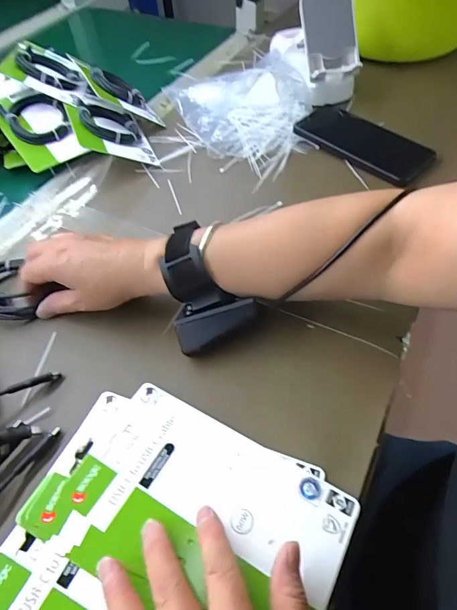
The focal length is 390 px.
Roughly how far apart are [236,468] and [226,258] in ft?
0.507

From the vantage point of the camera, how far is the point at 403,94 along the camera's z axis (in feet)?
2.295

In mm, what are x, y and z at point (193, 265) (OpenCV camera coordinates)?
(-27, -30, 302)

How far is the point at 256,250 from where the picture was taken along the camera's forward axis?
0.301 m

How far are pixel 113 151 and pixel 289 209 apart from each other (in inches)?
10.63

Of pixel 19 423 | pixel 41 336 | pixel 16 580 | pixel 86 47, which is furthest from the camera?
pixel 86 47

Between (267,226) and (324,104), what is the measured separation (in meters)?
0.368

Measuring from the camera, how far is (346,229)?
11.15 inches

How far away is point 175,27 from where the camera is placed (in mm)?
793

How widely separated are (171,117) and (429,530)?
0.571 m

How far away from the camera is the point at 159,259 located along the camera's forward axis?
30.9 cm

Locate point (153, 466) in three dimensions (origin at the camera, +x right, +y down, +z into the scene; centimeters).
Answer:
(-5.3, 11.4, 27.7)

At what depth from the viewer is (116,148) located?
47.5cm

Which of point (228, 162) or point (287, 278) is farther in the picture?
point (228, 162)

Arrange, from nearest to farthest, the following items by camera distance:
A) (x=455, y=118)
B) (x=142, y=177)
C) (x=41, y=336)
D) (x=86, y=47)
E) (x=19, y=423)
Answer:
(x=19, y=423) → (x=41, y=336) → (x=142, y=177) → (x=455, y=118) → (x=86, y=47)

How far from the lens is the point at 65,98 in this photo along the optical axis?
0.520 meters

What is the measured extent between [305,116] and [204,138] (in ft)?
0.464

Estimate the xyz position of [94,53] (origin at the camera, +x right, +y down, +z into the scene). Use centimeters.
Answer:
(-32.0, -60.0, 93.2)

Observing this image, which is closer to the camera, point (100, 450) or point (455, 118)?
point (100, 450)

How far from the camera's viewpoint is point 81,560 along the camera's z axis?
24.3cm

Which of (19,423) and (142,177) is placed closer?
(19,423)

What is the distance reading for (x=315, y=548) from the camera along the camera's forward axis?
0.795 feet

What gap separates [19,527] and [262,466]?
165 millimetres
